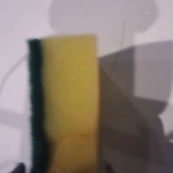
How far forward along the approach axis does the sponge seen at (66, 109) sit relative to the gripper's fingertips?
0.008 m
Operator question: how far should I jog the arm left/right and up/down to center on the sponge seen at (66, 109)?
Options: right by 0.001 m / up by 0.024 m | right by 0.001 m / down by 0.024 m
right by 0.001 m / up by 0.024 m
